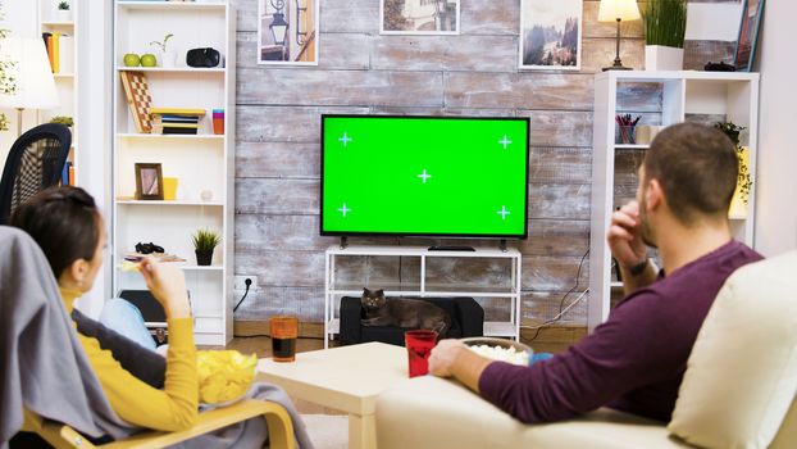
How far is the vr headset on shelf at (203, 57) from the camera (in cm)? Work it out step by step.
Endpoints: (185, 57), (221, 57)
True size: about 19.7 cm
Size in pixels = 221 - 185 = 36 px
Focal length: about 1060 px
Depth = focal length * true size / size in pixels = 1060 * 19.7 / 36 = 580.1 cm
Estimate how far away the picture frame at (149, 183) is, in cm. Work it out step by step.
Endpoints: (149, 162), (149, 200)
True size: about 20.6 cm
Size in pixels = 200 - 162 = 38 px
Depth = focal length * true size / size in pixels = 1060 * 20.6 / 38 = 574.6 cm
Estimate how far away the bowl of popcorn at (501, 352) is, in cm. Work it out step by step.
Endpoints: (460, 339), (534, 355)
True size: about 17.5 cm
Size in pixels = sqrt((534 - 460)^2 + (355 - 339)^2) = 76 px
Depth = focal length * true size / size in pixels = 1060 * 17.5 / 76 = 244.1 cm
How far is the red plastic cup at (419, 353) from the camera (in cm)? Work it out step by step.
Endpoints: (421, 329), (421, 376)
True size: about 12.5 cm
Size in pixels = 376 - 329 = 47 px
Depth = focal length * true size / size in pixels = 1060 * 12.5 / 47 = 281.9 cm
